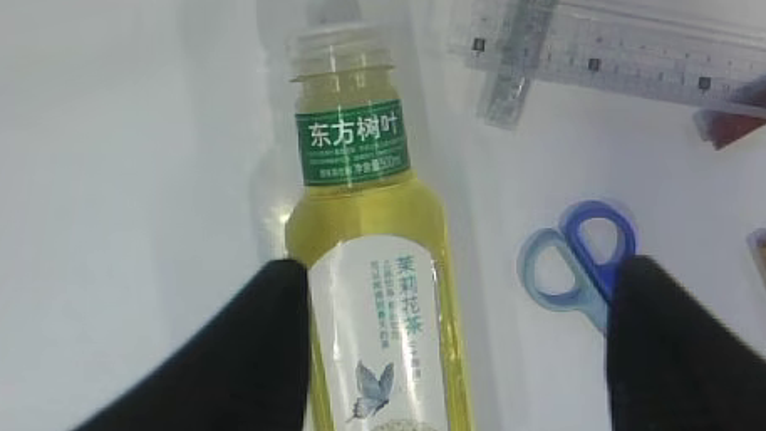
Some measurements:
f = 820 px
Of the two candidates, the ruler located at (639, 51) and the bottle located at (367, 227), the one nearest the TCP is the bottle.
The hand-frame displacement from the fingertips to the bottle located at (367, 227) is 0.03 metres left, 0.07 metres down and 0.15 metres forward.
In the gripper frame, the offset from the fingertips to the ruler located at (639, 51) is 0.08 metres right, 0.04 metres down and 0.24 metres forward.
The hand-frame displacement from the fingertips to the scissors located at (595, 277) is 0.06 metres right, 0.13 metres down and 0.21 metres forward.
